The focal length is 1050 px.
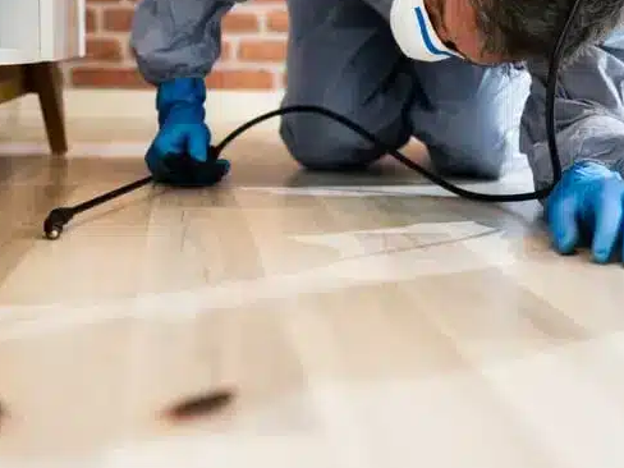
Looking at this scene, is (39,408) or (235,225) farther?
(235,225)

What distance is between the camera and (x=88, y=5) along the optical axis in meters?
3.07

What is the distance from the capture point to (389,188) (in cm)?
166

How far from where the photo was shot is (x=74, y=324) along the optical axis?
2.70 feet

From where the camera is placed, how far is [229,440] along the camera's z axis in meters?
0.59

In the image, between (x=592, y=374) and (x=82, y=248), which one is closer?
(x=592, y=374)

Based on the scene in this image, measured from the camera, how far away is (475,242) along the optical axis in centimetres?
118

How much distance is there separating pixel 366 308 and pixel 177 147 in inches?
33.4

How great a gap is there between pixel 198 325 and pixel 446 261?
336 mm

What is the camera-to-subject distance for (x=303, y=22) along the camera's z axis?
187 cm

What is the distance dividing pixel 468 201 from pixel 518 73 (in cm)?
40

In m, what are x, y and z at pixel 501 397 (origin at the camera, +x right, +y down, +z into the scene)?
(0.12, 0.10, 0.67)

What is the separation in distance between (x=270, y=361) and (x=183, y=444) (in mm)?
154

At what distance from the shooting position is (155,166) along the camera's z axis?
5.37 ft

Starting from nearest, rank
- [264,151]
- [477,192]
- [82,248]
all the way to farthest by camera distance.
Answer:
[82,248]
[477,192]
[264,151]

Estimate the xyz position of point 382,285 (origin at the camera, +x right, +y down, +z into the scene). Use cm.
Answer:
(7, 5, 96)

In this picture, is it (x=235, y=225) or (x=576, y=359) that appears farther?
(x=235, y=225)

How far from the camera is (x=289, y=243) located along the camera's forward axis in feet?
3.81

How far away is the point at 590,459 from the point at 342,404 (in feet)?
0.51

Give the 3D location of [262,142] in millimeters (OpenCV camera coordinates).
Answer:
(-111, -209, 2402)

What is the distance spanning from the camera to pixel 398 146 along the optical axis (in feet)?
6.76

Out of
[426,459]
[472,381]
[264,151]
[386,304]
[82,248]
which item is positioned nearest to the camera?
[426,459]

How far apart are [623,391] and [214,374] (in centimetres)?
27
